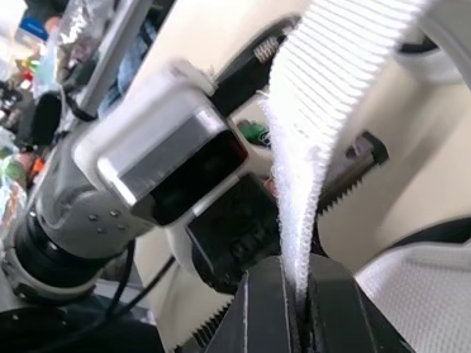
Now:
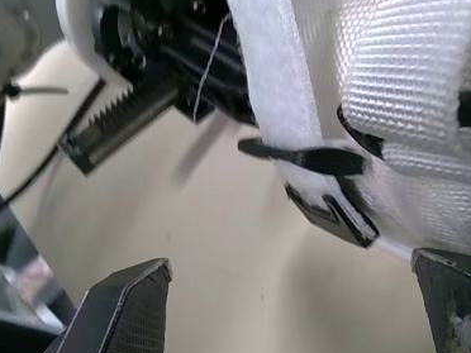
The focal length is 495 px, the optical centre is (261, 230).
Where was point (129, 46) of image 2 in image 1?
[221, 281]
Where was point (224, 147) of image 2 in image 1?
hidden
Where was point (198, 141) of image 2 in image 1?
hidden
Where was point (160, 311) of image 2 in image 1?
on the gripper
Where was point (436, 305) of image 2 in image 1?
on the gripper
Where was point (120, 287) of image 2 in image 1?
on the gripper
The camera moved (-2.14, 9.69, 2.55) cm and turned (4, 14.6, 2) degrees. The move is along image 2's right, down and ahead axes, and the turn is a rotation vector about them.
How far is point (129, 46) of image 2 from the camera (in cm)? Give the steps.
Match in image 1: (221, 281)
Lens distortion: small
Corrected for the turn = (221, 281) rotated by (-4, -14.6, -2) degrees = (90, 324)
Shift in y = 324 - 46 = 278 px
Pixels from centre = 324 - 230 = 94 px
Depth = (focal length * move down - pixels from centre * move ahead) / shift = (495 * 9.69 - 94 * 2.55) / 278 = (4796.55 - 239.7) / 278 = 4556.85 / 278 = 16.4 cm
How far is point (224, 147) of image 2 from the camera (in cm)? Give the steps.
Match in image 1: hidden, so can't triangulate
Depth by eye: about 20.7 cm
